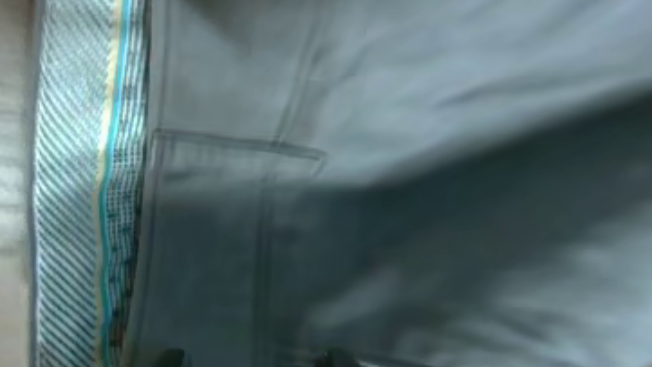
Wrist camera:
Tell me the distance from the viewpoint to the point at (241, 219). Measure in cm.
19.5 centimeters from the camera.
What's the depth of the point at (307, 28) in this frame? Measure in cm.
It's 17.2 centimeters away.
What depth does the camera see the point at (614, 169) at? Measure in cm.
About 23.0 centimeters from the camera.
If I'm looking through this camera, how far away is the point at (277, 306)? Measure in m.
The camera is 0.208 meters from the point at (277, 306).
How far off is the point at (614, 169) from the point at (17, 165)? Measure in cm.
Close to 20.7 centimeters.
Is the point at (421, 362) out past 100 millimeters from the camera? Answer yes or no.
Yes.
